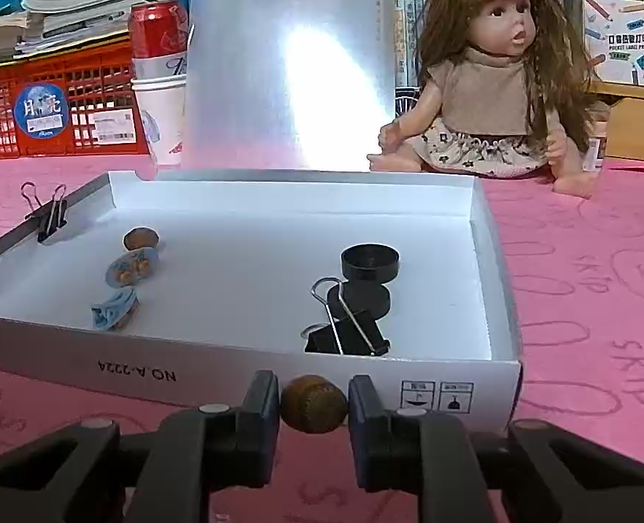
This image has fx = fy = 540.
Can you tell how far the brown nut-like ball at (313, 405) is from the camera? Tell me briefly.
Somewhere near 13.3 centimeters.
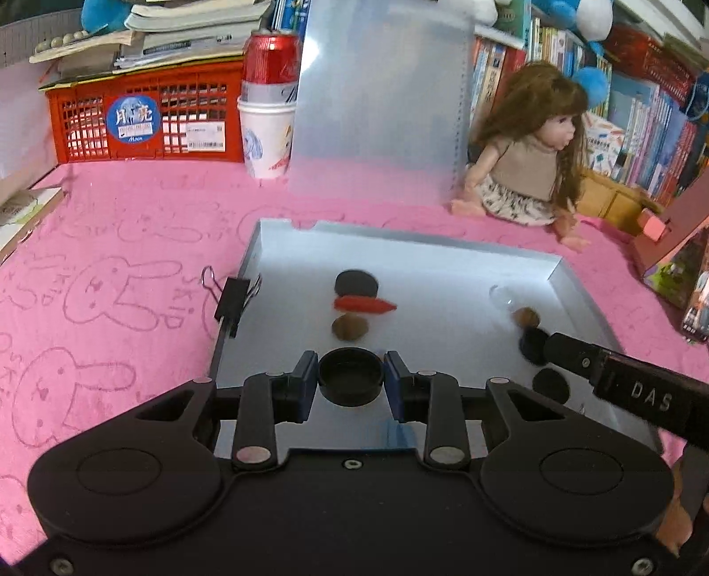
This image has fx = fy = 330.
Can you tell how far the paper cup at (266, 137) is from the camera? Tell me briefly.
Somewhere near 35.5 centimeters.
